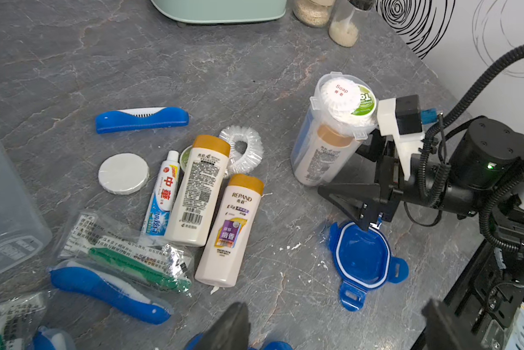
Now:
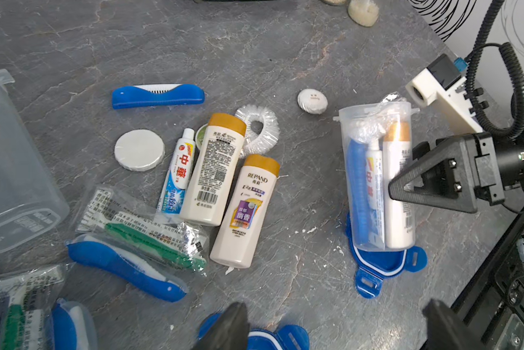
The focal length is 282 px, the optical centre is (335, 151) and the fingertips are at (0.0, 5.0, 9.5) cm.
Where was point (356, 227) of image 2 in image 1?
[340, 241]
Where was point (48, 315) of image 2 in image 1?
[29, 344]
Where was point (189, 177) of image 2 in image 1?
[173, 199]
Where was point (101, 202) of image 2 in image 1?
[85, 227]
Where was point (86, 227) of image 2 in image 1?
[69, 252]
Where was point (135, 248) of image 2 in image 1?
[119, 272]
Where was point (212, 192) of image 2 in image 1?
[197, 213]
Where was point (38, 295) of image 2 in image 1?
[19, 324]
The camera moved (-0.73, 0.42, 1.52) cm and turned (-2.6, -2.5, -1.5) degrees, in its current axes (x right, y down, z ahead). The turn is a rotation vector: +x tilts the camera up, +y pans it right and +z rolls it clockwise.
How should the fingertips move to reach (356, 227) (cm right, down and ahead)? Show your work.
In image 1: (340, 241)
Lens distortion: small
With the camera's turn undone = (340, 241) rotated by (2.6, 2.5, 1.5) degrees = (350, 227)
Parallax in x = 350 − 356 = -6 px, too small to triangulate
Depth ≈ 29.1 cm
Right of the camera ≈ 2.2 cm
Down from the camera ≈ 7.3 cm
Offset = (right, down, depth) − fingertips = (2.2, 7.3, 29.1) − (0.0, 5.0, 9.5) = (2.2, 2.3, 19.6) cm
Is that point where the fingertips would close? no
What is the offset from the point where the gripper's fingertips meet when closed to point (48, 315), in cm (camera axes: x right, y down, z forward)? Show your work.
In image 1: (29, 344)
Lens distortion: small
With the camera's turn undone = (29, 344) rotated by (2.6, 2.5, 1.5) degrees = (58, 311)
Parallax in x = 58 − 48 = 10 px
Pixels from centre = 58 − 335 = -277 px
Depth = (focal length × move right − pixels from centre × move ahead) / parallax = (282 × (-0.73) − (-277) × 1.52) / 10 = (-205.86 − (-421.04)) / 10 = 215.18 / 10 = 21.5 cm
Right of the camera ≈ -21.9 cm
Down from the camera ≈ 11.7 cm
Offset = (right, down, depth) − fingertips = (-21.9, 11.7, 21.5) − (0.0, 5.0, 9.5) = (-21.9, 6.7, 12.0) cm
Is that point where the fingertips would close? no
